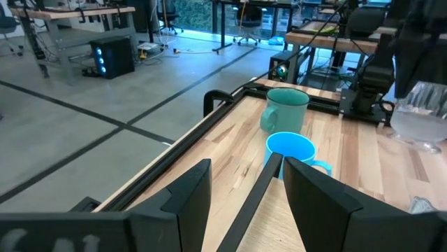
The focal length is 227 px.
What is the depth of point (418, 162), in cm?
51.2
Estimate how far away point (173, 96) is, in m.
2.761
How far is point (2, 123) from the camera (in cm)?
212.6
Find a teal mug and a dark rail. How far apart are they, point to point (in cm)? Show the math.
Teal mug: at (286, 108), depth ≈ 53.0 cm
Dark rail: at (230, 105), depth ≈ 70.5 cm
Offset in the image plane ≈ 13.0 cm
Depth offset = 70.5 − 53.0 = 17.5 cm
Total distance = √(offset in the image plane² + depth offset²) = √(13.0² + 17.5²) = 21.8 cm
